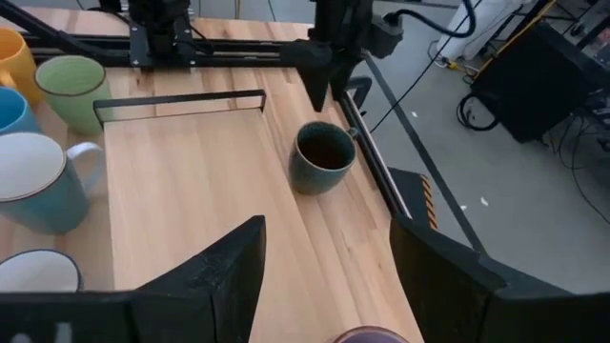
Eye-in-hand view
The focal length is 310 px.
So is the handle near (x=88, y=147) left of the fingers, or right of them? Answer in a sentence. With the gripper as reference, the handle near (x=88, y=147) sits to the left.
Tell me how far the end effector's fingertips are from the dark mug near (x=322, y=153). Answer in a sentence. The distance from the fingertips to the dark mug near (x=322, y=153) is 43.9 cm.
How much approach distance remains between the fingertips and the handle near (x=88, y=147)? Answer in a sentence. The handle near (x=88, y=147) lies ahead of the gripper tips, along the gripper axis, by 28.8 cm.
